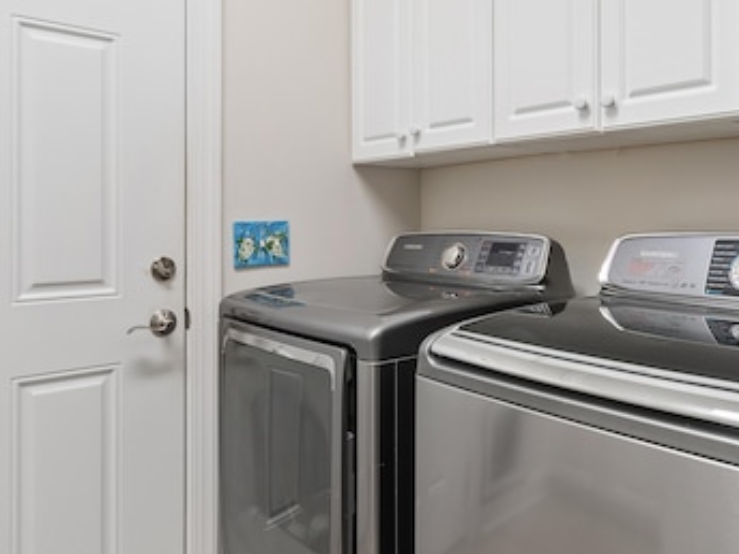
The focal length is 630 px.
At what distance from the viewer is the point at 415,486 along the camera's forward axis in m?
1.28

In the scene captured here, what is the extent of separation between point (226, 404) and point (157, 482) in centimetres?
27

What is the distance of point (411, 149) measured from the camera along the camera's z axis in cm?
191

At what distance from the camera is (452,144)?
176cm

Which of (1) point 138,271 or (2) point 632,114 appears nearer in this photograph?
(2) point 632,114

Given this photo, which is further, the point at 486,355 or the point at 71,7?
the point at 71,7

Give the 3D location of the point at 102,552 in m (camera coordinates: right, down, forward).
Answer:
(-0.69, 0.71, 1.75)

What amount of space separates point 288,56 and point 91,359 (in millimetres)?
1054

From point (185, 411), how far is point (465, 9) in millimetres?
1366

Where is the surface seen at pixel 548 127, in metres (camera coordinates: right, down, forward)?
(0.44, -0.37, 1.51)

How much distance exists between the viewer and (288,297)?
168 cm

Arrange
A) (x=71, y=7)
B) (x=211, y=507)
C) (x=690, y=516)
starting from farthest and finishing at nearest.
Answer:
(x=211, y=507) → (x=71, y=7) → (x=690, y=516)

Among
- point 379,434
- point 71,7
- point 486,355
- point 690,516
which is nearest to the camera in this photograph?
point 690,516

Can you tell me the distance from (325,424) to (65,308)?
0.75 metres

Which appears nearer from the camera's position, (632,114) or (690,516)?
(690,516)

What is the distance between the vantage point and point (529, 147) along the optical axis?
1.71 metres

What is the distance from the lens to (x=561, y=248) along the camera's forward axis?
5.97 ft

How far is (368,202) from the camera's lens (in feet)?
7.26

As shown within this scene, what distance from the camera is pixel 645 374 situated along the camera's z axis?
2.92 ft

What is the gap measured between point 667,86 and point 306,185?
1.14 metres

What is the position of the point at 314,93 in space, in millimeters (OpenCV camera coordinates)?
(-174, -605, 2048)

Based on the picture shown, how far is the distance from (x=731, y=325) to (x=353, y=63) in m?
1.45

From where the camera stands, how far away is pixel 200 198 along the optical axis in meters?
1.83
